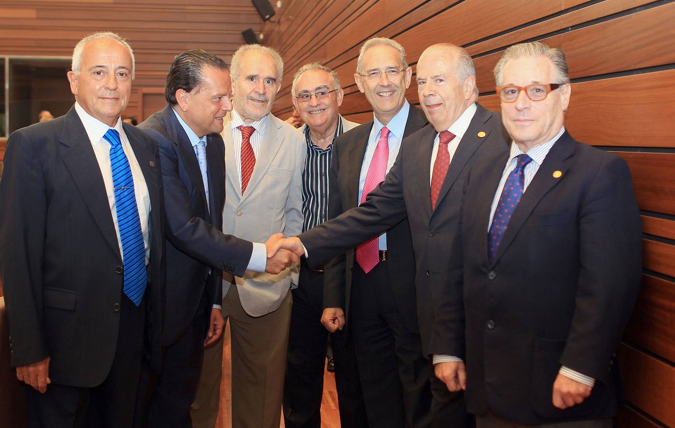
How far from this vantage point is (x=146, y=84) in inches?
390

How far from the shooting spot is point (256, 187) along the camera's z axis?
8.89 feet

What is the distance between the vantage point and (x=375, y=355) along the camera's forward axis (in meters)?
2.45

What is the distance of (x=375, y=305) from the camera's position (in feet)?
7.93

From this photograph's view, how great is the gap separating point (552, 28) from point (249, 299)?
173 cm

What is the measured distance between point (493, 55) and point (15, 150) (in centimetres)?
182

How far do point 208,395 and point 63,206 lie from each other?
4.50ft

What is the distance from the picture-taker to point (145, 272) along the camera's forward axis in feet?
6.78

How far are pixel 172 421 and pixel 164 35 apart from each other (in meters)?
8.79

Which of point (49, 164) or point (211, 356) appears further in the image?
point (211, 356)

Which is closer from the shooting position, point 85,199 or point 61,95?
point 85,199

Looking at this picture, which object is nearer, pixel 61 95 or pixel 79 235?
pixel 79 235

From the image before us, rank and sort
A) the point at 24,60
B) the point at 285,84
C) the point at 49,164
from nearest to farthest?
the point at 49,164
the point at 285,84
the point at 24,60

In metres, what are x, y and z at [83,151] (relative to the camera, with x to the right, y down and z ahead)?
(-0.84, -0.21, 1.88)

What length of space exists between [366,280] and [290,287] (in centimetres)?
55

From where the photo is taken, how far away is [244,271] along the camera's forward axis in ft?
8.12

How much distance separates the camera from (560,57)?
5.13ft

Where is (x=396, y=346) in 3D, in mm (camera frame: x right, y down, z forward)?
(247, 552, 2354)

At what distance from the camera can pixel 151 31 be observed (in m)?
9.86

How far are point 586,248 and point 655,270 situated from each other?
0.30 meters

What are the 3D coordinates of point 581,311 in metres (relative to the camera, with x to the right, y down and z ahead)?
(0.61, 0.24, 1.41)

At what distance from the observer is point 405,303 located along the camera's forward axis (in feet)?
7.49

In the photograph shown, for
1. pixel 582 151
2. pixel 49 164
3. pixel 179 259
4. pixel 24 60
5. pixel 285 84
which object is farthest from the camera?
pixel 24 60
